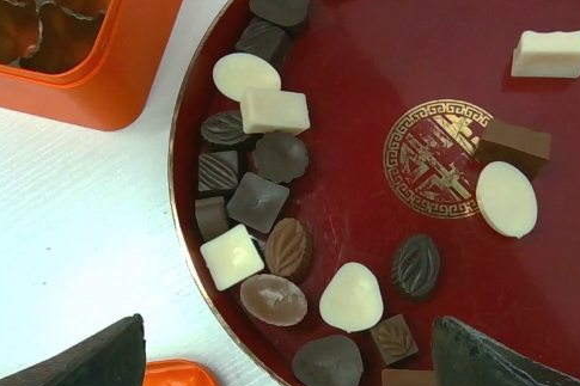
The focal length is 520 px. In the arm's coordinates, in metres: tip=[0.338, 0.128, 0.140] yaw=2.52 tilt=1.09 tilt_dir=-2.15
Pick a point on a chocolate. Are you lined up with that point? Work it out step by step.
Chocolate: at (327, 367)
Going straight down, the gripper lands at: (308, 346)
Error right in the image ~ 0.009 m
Error up in the image ~ -0.011 m
Image right, in the arm's axes = (cos(yaw), sin(yaw)) = (cos(2.52), sin(2.52)) = (-0.813, 0.582)
Image up, in the arm's axes = (-sin(yaw), cos(yaw)) = (-0.582, -0.813)
Move = error right * image right + error up * image up = 0.009 * (-0.813, 0.582) + (-0.011) * (-0.582, -0.813) = (-0.001, 0.014) m
Target = tip + move = (0.338, 0.128) + (-0.001, 0.014) = (0.337, 0.142) m
Length of the move = sqrt((-0.001)**2 + 0.014**2) = 0.014 m
Lined up (within 0.02 m)? 0.014 < 0.02, so yes
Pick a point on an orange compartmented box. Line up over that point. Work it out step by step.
Orange compartmented box: at (91, 93)
Going straight down, the gripper lands at: (308, 346)
Error right in the image ~ -0.114 m
Error up in the image ~ 0.134 m
Image right, in the arm's axes = (cos(yaw), sin(yaw)) = (cos(2.52), sin(2.52)) = (-0.813, 0.582)
Image up, in the arm's axes = (-sin(yaw), cos(yaw)) = (-0.582, -0.813)
Move = error right * image right + error up * image up = -0.114 * (-0.813, 0.582) + 0.134 * (-0.582, -0.813) = (0.015, -0.175) m
Target = tip + move = (0.338, 0.128) + (0.015, -0.175) = (0.353, -0.047) m
Length of the move = sqrt(0.015**2 + (-0.175)**2) = 0.176 m
Lined up before the move (within 0.02 m)? 0.176 >= 0.02, so no
